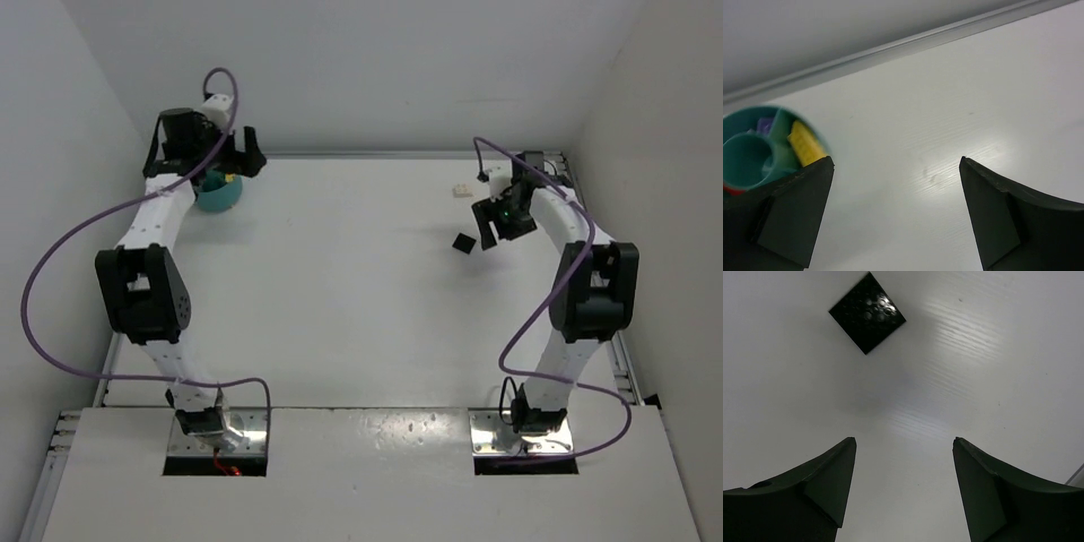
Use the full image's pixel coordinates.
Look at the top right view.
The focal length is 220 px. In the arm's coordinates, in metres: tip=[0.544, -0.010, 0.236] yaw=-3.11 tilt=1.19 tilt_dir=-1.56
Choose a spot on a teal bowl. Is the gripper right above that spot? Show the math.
Teal bowl: at (757, 111)
Where the gripper would land: (893, 189)
Error right in the image ≈ -0.181 m
Error up in the image ≈ 0.094 m
Image right, in the arm's axes = (cos(yaw), sin(yaw)) = (cos(-3.11), sin(-3.11)) = (-1.000, -0.032)
Image up, in the arm's axes = (-sin(yaw), cos(yaw)) = (0.032, -1.000)
Move = error right × image right + error up × image up = -0.181 × (-1.000, -0.032) + 0.094 × (0.032, -1.000) = (0.184, -0.088) m
Target = tip + move = (0.544, -0.010) + (0.184, -0.088) = (0.728, -0.098) m
Length of the move = √(0.184² + (-0.088)²) = 0.204 m
Lined up (within 0.02 m)? 0.204 ≥ 0.02, so no
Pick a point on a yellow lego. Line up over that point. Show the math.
Yellow lego: at (806, 144)
Where the gripper would land: (893, 189)
Error right in the image ≈ -0.110 m
Error up in the image ≈ 0.047 m
Image right, in the arm's axes = (cos(yaw), sin(yaw)) = (cos(-3.11), sin(-3.11)) = (-1.000, -0.032)
Image up, in the arm's axes = (-sin(yaw), cos(yaw)) = (0.032, -1.000)
Move = error right × image right + error up × image up = -0.110 × (-1.000, -0.032) + 0.047 × (0.032, -1.000) = (0.112, -0.043) m
Target = tip + move = (0.544, -0.010) + (0.112, -0.043) = (0.656, -0.053) m
Length of the move = √(0.112² + (-0.043)²) = 0.120 m
Lined up before the move (within 0.02 m)? 0.120 ≥ 0.02, so no
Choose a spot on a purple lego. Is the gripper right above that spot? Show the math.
Purple lego: at (763, 126)
Where the gripper would land: (893, 189)
Error right in the image ≈ -0.186 m
Error up in the image ≈ 0.083 m
Image right, in the arm's axes = (cos(yaw), sin(yaw)) = (cos(-3.11), sin(-3.11)) = (-1.000, -0.032)
Image up, in the arm's axes = (-sin(yaw), cos(yaw)) = (0.032, -1.000)
Move = error right × image right + error up × image up = -0.186 × (-1.000, -0.032) + 0.083 × (0.032, -1.000) = (0.189, -0.077) m
Target = tip + move = (0.544, -0.010) + (0.189, -0.077) = (0.733, -0.087) m
Length of the move = √(0.189² + (-0.077)²) = 0.204 m
Lined up (within 0.02 m)? 0.204 ≥ 0.02, so no
